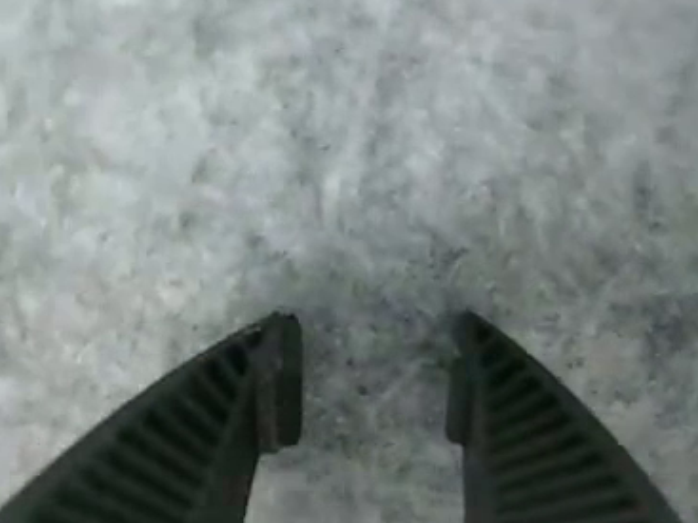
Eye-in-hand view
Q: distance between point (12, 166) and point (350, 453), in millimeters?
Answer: 62mm
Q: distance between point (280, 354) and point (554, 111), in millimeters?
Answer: 50mm
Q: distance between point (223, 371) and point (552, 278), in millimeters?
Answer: 48mm
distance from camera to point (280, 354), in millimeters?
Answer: 111mm
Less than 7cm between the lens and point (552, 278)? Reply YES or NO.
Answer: NO
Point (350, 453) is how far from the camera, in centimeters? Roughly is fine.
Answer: 13cm
